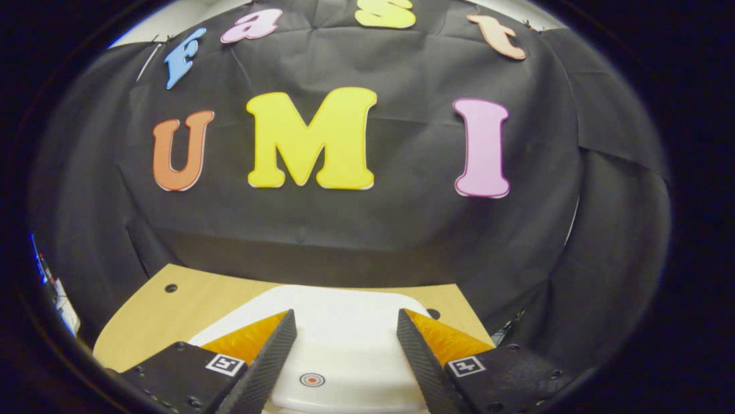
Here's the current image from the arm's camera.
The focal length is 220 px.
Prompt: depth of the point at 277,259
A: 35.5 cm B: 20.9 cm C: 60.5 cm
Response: C

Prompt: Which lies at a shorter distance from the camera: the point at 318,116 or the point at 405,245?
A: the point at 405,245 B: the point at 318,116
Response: B

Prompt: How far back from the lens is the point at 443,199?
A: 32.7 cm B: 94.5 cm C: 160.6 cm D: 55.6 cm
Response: D

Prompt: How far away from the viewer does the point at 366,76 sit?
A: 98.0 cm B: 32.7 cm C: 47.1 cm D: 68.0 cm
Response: C

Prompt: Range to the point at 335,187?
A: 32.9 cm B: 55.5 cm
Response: B

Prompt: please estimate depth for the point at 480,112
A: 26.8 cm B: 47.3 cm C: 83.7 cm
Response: B

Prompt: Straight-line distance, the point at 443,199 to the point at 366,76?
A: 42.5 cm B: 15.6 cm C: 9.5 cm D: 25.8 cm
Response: A

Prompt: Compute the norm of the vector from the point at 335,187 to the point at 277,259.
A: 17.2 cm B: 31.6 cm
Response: B

